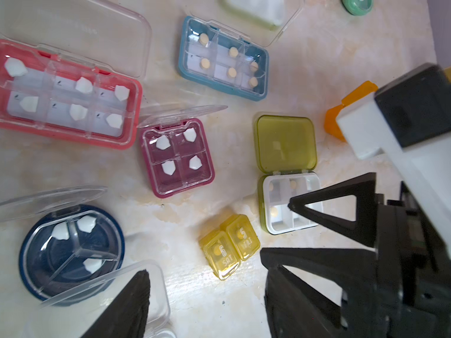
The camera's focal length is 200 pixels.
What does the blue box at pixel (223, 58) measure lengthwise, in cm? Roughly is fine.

12

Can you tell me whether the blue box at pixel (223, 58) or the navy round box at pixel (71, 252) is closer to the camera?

navy round box

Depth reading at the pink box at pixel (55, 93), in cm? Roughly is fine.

17

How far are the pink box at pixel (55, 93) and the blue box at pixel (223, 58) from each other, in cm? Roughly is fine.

18

